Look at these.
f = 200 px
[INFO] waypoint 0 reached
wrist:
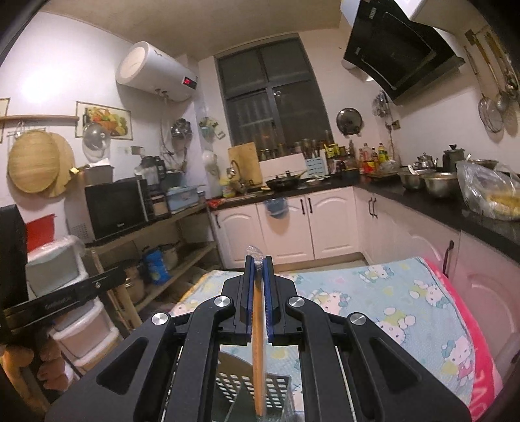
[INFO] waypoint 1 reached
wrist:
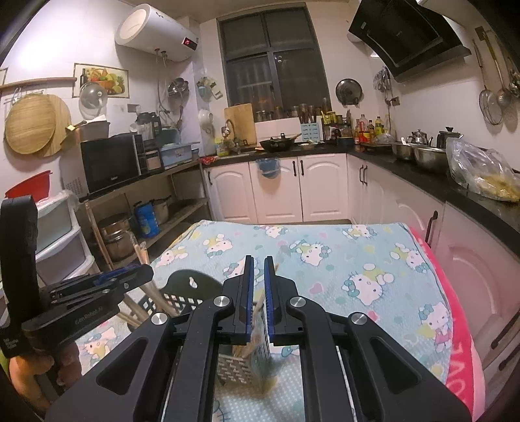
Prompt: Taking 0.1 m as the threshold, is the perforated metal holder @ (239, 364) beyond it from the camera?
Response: Yes.

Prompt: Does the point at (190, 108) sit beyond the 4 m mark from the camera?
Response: No.

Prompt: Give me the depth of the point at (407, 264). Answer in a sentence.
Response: Along the camera's viewing axis, the point at (407, 264) is 0.36 m out.

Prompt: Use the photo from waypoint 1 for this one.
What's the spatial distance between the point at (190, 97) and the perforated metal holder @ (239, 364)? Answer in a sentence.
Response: Going straight from the point at (190, 97) to the perforated metal holder @ (239, 364) covers 2.17 m.

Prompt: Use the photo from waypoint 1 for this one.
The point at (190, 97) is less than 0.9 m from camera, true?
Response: No.

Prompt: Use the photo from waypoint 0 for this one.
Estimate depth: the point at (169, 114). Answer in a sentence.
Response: The distance from the camera to the point at (169, 114) is 1.79 m.

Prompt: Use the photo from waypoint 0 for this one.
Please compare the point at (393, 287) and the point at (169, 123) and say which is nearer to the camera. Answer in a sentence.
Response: Comparing how far the point at (393, 287) and the point at (169, 123) are from the camera, the nearer is the point at (393, 287).

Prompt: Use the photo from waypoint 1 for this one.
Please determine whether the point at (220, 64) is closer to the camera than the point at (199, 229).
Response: No.

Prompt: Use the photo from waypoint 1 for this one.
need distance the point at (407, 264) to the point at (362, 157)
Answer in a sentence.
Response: Between the point at (407, 264) and the point at (362, 157), the distance is 0.84 m.

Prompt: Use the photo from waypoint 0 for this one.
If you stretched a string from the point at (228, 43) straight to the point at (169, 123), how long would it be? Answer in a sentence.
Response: As the crow flies, the point at (228, 43) to the point at (169, 123) is 1.29 m.

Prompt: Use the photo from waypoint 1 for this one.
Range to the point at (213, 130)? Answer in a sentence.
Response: Seen from the camera, the point at (213, 130) lies at a depth of 2.08 m.

